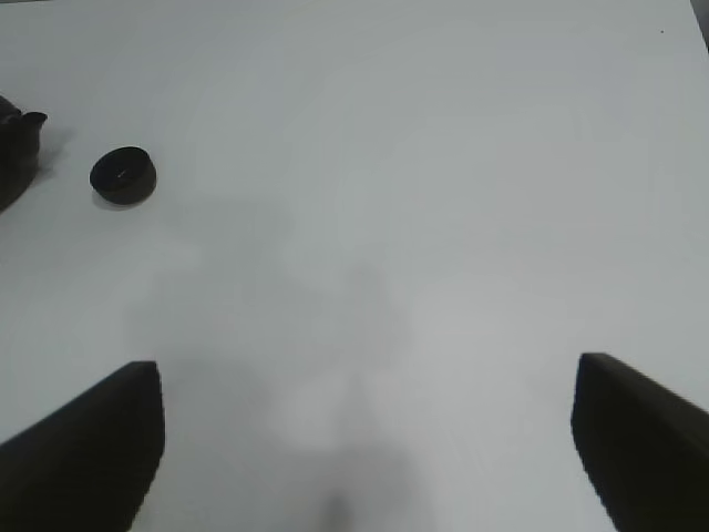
From the viewpoint of this photo, the point at 607,98 is 46.7 centimetres away.
The camera sees the point at 573,472 at a depth of 31.2 centimetres.
The distance from the camera to the point at 591,41 is 50.7 centimetres.
The distance from the camera to the point at 321,392 is 34.5 centimetres.
